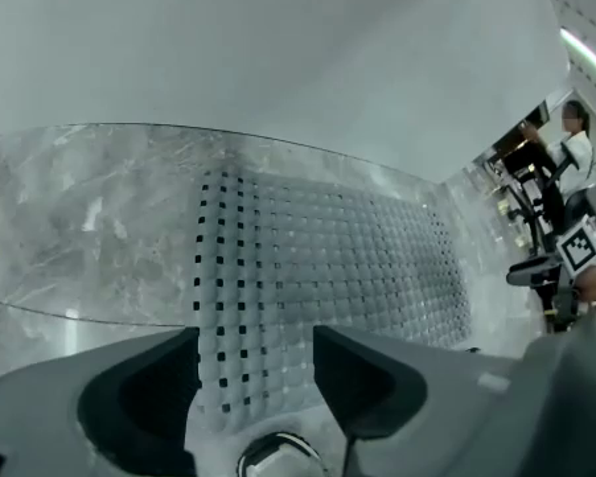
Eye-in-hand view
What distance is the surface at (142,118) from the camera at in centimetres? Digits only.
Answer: 26.5
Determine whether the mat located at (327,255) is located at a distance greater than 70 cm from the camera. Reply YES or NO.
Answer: NO
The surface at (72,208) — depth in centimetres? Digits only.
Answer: 18.4
